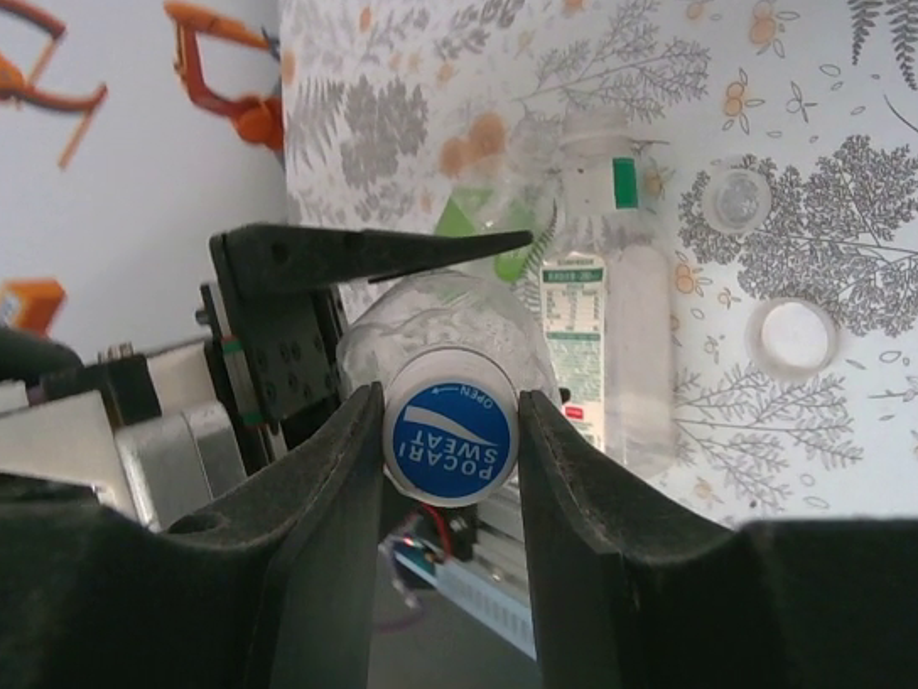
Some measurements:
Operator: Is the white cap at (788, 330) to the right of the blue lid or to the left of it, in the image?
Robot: right
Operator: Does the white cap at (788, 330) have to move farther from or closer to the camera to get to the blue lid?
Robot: closer
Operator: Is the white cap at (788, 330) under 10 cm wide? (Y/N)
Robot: Y
